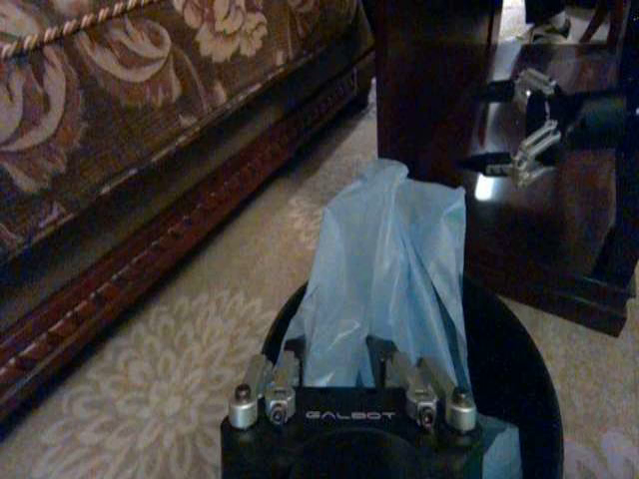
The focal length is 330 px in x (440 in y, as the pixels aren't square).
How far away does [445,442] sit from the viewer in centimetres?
12.4

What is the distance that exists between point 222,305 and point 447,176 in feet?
1.699

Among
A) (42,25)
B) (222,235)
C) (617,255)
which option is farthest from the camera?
(222,235)

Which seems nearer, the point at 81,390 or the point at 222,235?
the point at 81,390

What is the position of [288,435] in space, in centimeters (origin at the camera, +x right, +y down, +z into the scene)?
(-1.4, 5.7, 12.7)

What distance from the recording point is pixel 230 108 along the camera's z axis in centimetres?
64.7

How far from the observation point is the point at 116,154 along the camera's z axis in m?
0.488

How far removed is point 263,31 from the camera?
696mm

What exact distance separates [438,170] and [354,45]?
677 millimetres

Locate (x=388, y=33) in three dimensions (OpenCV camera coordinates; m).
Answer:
(0.114, -0.276, 0.568)

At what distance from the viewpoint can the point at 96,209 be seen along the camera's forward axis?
0.559 m

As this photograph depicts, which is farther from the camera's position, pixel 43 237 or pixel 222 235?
pixel 222 235

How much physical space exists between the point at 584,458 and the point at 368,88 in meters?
1.148

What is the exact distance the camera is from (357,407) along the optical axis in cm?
13.8

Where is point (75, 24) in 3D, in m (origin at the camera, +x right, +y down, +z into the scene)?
(-0.339, -0.224, 0.440)

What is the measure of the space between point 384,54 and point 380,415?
55.1cm

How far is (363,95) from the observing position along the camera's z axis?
1.323 meters

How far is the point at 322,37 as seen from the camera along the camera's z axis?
0.872 m

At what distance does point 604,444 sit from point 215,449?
1.799ft

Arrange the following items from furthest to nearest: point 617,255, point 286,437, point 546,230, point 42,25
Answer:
point 546,230, point 617,255, point 42,25, point 286,437

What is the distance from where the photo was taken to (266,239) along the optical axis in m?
0.846

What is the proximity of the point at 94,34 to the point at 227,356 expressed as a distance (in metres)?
0.442

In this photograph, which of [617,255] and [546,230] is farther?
[546,230]
